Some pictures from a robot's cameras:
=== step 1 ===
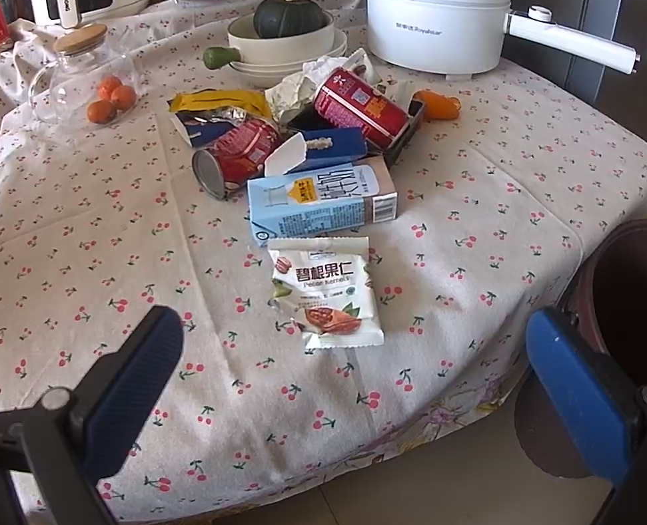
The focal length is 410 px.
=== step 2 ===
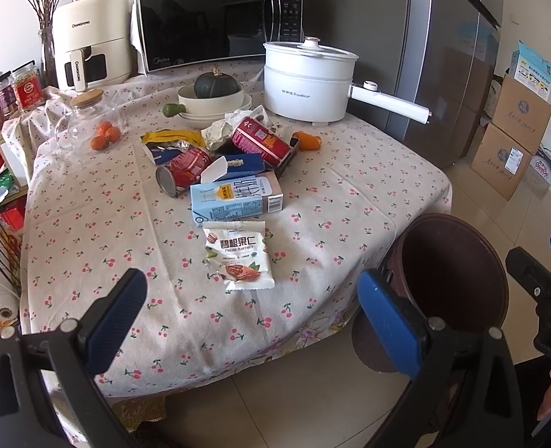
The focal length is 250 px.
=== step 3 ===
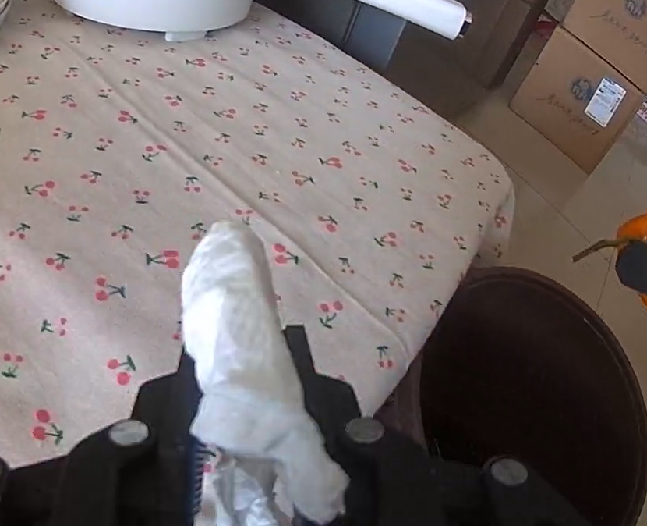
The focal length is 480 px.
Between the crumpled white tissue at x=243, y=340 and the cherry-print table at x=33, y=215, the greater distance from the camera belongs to the cherry-print table.
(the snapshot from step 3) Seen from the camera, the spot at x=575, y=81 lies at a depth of 1.142 m.
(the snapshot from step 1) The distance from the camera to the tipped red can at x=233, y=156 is 0.375 m.
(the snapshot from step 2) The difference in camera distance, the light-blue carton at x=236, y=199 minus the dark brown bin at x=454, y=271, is -0.123 m.
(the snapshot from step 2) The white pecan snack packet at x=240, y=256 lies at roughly 0.291 m from the camera.
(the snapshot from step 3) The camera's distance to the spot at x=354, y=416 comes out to 0.092 m.
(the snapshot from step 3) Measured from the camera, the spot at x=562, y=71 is 1.149 m away.
